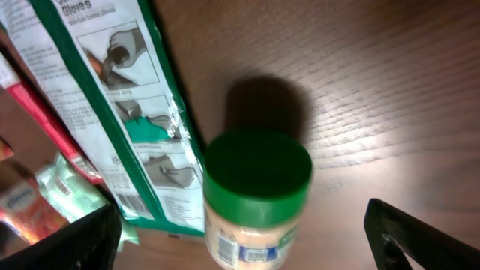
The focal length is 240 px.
Question: Is the separation between the glove packet and the tool tip below 190 millimetres?
Answer: Yes

Question: What's the spacing between the jaw tips and the jar in millimeters?
Answer: 26 millimetres

